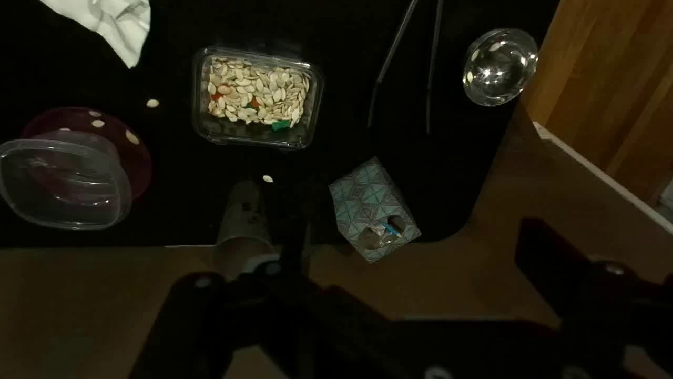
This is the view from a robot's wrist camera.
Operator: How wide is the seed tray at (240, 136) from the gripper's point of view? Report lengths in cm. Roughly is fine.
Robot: 19 centimetres
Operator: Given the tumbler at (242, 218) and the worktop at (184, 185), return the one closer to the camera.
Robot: the tumbler
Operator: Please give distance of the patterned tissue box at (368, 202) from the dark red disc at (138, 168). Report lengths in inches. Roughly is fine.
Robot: 16 inches
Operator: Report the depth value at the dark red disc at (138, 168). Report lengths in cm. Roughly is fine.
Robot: 66 centimetres
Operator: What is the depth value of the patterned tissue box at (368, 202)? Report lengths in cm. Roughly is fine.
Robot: 67 centimetres
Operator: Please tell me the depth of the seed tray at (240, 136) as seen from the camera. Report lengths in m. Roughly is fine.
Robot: 0.61 metres
